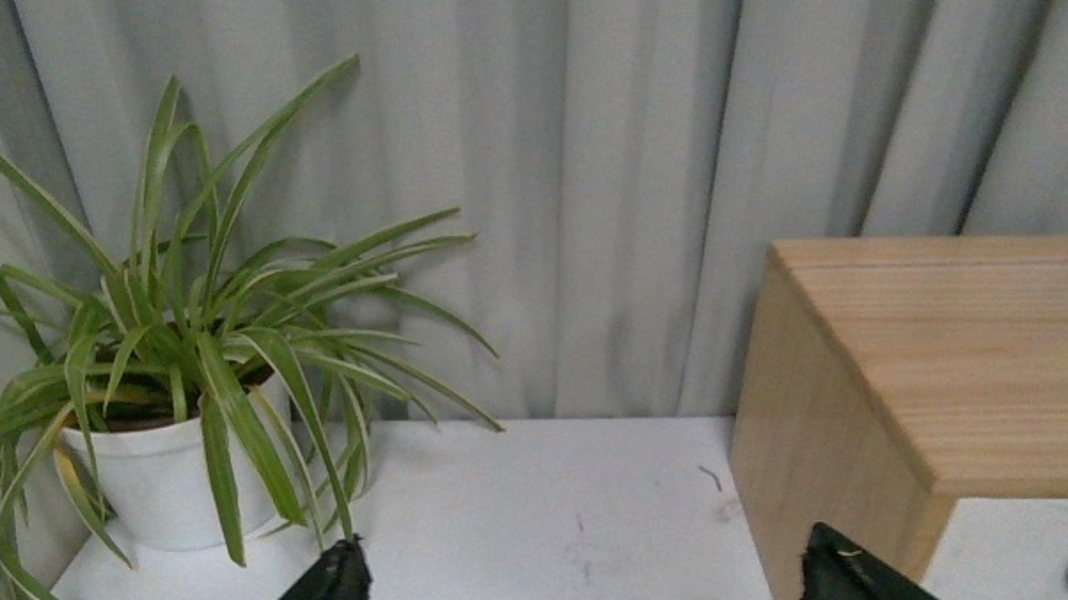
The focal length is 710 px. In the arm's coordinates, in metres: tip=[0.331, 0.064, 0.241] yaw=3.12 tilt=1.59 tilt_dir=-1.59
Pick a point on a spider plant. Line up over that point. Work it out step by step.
Spider plant: at (201, 352)
Spot straight below the gripper: below the image
Error right in the image ≈ -0.202 m
Error up in the image ≈ 0.331 m
Image right, in the arm's axes = (cos(yaw), sin(yaw)) = (cos(3.12), sin(3.12)) = (-1.000, 0.022)
Image up, in the arm's axes = (-sin(yaw), cos(yaw)) = (-0.022, -1.000)
Move = error right * image right + error up * image up = -0.202 * (-1.000, 0.022) + 0.331 * (-0.022, -1.000) = (0.195, -0.335) m
Goal = tip + move = (0.331, 0.064) + (0.195, -0.335) = (0.526, -0.271) m
Length of the move = sqrt(0.195^2 + (-0.335)^2) = 0.388 m
Lined up to begin with (within 0.02 m)? 0.388 >= 0.02, so no
